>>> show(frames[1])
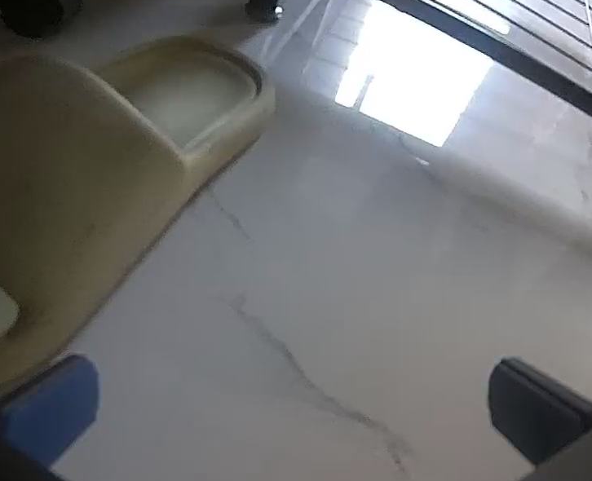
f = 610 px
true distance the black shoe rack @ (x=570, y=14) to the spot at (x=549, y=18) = 0.058m.
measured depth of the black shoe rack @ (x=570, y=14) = 0.611m.
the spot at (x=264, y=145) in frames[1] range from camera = 0.302m.
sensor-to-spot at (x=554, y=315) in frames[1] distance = 0.290m.
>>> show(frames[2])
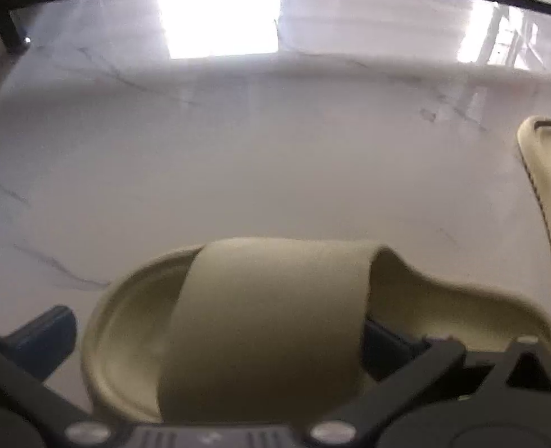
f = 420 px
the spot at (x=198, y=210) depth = 0.229m.
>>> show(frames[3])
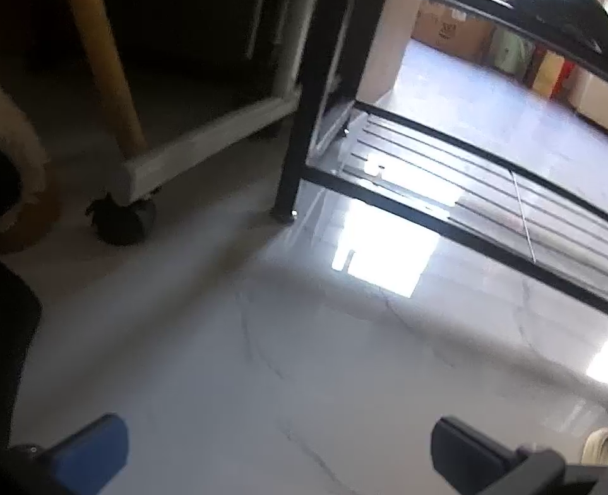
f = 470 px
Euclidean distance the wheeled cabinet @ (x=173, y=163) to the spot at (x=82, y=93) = 0.364m.
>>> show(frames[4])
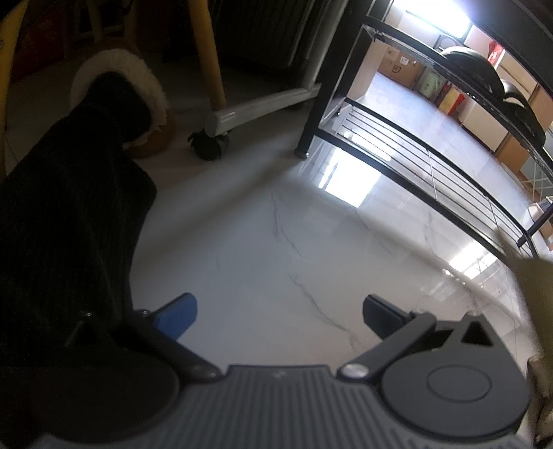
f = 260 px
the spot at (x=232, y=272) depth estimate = 0.236m.
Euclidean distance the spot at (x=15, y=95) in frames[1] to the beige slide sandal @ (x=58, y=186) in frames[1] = 0.035m.
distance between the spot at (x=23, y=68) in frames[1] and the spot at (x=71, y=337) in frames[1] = 0.095m.
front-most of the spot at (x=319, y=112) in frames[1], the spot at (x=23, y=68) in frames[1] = The spot at (x=23, y=68) in frames[1].
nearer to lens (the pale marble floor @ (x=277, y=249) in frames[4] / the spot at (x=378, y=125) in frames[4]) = The pale marble floor @ (x=277, y=249) in frames[4].
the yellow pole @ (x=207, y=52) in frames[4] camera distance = 0.279m.
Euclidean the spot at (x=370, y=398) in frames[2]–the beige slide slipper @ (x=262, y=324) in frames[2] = 0.052m.
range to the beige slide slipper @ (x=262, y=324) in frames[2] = 0.121m.
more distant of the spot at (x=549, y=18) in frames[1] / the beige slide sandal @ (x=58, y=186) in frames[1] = The spot at (x=549, y=18) in frames[1].
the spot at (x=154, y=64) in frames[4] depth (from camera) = 0.526m.
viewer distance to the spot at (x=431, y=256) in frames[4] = 0.350m.
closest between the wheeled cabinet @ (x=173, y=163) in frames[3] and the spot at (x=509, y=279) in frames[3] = The wheeled cabinet @ (x=173, y=163) in frames[3].
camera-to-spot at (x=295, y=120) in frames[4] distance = 0.483m.
